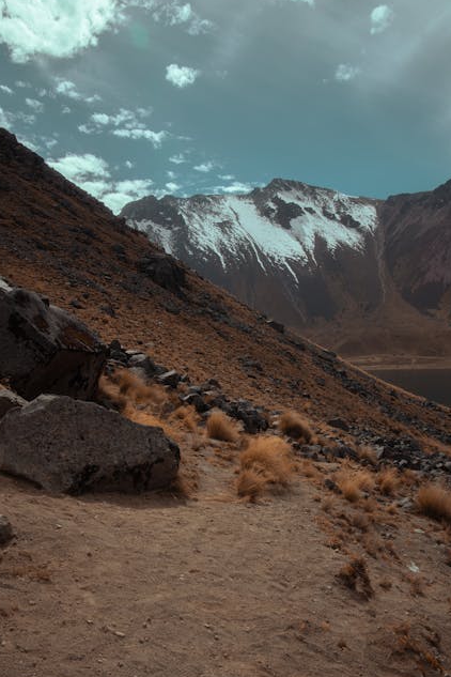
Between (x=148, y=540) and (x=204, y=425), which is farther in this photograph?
(x=204, y=425)

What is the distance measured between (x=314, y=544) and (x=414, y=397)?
139 feet

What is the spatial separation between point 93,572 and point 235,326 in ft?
99.4

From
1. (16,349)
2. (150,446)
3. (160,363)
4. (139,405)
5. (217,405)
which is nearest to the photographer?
(150,446)

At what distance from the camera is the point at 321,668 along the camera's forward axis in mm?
5014

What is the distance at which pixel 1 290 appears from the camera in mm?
10695

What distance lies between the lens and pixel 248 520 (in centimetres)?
823

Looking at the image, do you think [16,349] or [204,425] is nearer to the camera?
[16,349]

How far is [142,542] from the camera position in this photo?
633 centimetres

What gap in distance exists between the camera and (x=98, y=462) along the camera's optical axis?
294 inches

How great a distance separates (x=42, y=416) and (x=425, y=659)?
20.6 feet

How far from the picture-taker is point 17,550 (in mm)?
5148

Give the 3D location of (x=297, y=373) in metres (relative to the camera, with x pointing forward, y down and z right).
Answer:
(30.80, 2.41, 4.98)

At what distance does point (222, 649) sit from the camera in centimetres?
476

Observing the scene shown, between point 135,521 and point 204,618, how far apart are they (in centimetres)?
212

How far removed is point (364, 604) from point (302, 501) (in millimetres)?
3239

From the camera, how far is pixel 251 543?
735cm

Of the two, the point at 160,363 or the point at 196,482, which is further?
the point at 160,363

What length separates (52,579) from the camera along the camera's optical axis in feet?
16.1

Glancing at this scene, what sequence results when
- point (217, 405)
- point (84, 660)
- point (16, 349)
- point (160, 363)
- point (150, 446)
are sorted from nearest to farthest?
point (84, 660) < point (150, 446) < point (16, 349) < point (217, 405) < point (160, 363)

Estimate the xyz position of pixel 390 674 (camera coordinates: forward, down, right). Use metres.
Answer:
(5.32, 3.86, 1.90)

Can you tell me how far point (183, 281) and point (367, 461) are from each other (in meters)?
29.4

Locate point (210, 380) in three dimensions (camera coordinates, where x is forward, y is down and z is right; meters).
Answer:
(19.10, 1.78, -0.68)
